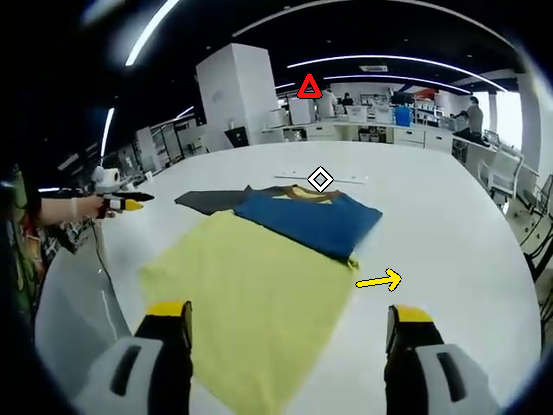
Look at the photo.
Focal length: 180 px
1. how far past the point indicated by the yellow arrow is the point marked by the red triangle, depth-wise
4730 millimeters
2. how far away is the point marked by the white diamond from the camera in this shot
519 millimeters
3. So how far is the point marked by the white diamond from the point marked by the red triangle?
6326 millimeters
